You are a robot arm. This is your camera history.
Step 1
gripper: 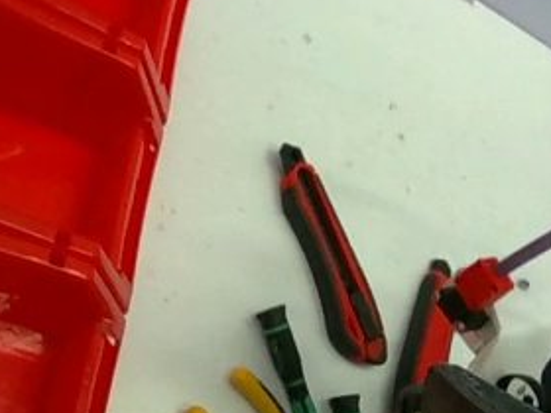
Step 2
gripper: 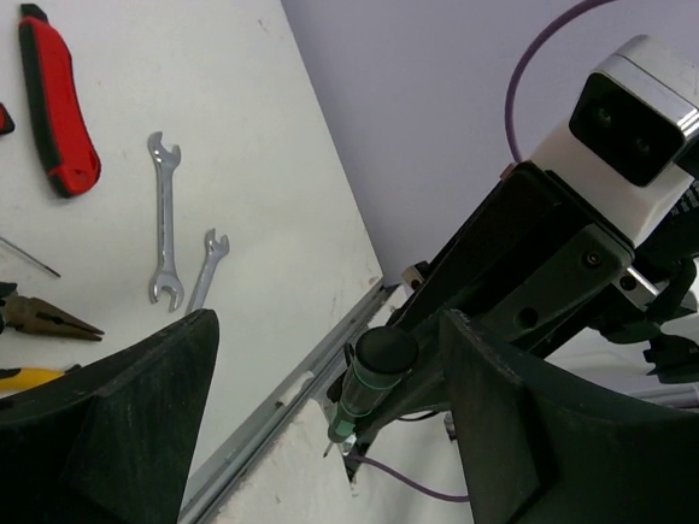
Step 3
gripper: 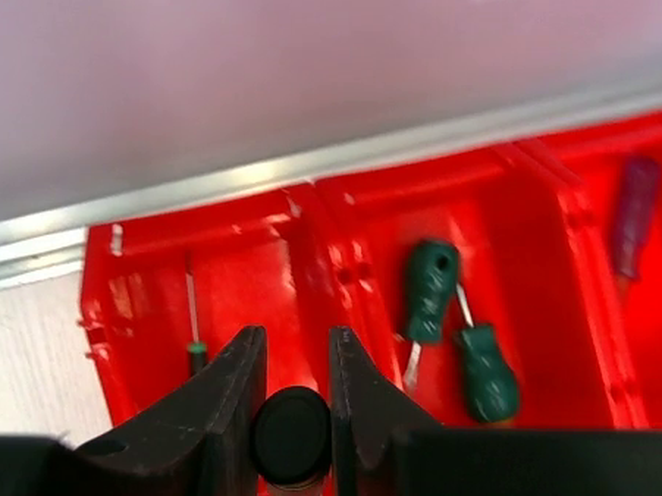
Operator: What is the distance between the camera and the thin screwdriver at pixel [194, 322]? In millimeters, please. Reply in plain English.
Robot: Roughly 322 mm from the viewpoint.
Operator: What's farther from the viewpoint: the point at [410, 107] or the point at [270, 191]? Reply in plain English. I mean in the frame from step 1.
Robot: Probably the point at [410, 107].
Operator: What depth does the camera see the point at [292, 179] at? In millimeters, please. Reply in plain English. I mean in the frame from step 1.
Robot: Roughly 516 mm.
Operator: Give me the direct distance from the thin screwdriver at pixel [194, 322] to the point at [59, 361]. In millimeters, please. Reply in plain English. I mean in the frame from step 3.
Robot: I'd say 78 mm.
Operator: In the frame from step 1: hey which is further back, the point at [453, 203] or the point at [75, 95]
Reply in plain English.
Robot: The point at [453, 203], by depth.
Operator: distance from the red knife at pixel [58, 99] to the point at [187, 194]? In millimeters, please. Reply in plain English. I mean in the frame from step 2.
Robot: Roughly 141 mm.
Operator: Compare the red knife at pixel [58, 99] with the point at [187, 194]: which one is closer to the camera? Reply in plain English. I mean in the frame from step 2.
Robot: the red knife at pixel [58, 99]
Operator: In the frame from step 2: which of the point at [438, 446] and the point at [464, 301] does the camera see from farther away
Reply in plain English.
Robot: The point at [438, 446] is the more distant one.
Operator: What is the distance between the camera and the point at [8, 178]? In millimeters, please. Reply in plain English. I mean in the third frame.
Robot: The camera is 280 mm from the point at [8, 178].
